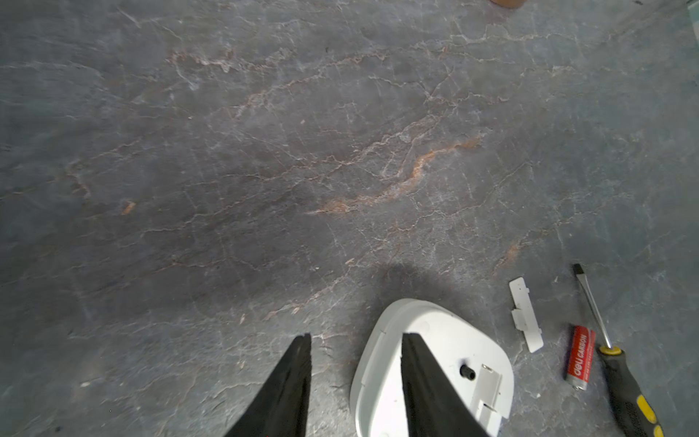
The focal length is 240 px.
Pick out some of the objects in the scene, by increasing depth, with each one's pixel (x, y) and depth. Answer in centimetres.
white plastic device: [480, 372]; 15.3 cm
white plastic device: [524, 316]; 20.6 cm
black yellow screwdriver: [632, 411]; 21.1 cm
red battery: [582, 351]; 21.3 cm

